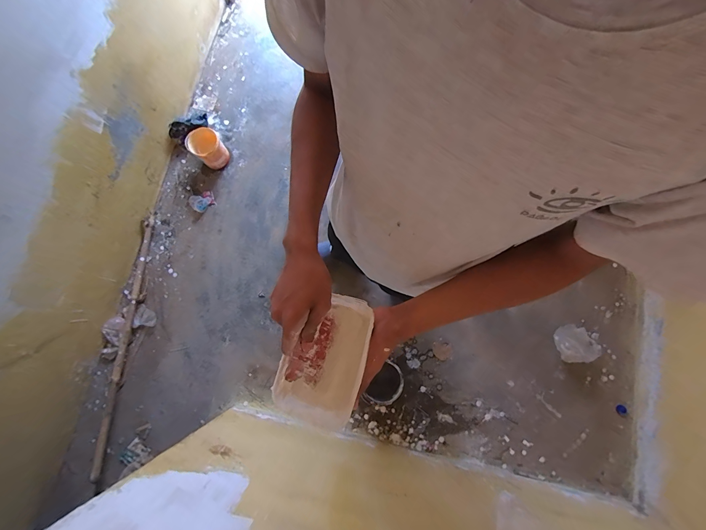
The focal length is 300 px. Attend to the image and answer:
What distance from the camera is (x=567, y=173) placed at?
0.207 metres

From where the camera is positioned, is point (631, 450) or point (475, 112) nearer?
point (475, 112)

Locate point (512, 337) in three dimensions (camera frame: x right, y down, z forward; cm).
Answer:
(76.0, 34.3, 141.4)

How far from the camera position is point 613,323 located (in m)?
1.353

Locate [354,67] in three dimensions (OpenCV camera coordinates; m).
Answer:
(0.001, -0.172, 0.259)

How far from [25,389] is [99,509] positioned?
79.3 centimetres

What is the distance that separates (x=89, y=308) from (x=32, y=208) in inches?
18.77

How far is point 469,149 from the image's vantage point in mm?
239

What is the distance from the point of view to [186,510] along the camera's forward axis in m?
0.701

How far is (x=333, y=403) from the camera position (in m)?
0.424

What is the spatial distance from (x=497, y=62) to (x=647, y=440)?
5.587 ft

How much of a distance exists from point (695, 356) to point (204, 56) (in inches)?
104.98

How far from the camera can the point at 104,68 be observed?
45.79 inches

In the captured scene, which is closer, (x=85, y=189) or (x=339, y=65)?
(x=339, y=65)

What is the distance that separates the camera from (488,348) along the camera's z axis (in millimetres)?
1414

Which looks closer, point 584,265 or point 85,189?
point 584,265

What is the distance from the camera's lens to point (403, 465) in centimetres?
124.5

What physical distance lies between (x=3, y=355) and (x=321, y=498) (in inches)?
46.06

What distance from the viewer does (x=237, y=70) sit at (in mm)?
1720

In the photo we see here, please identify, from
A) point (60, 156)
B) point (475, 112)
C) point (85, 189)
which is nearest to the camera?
point (475, 112)

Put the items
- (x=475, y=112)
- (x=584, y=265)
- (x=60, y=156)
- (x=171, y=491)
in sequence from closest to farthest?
(x=475, y=112)
(x=584, y=265)
(x=171, y=491)
(x=60, y=156)

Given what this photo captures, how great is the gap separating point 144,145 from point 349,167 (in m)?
1.493

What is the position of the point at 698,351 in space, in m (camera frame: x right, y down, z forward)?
(1.271, 0.320, 1.094)
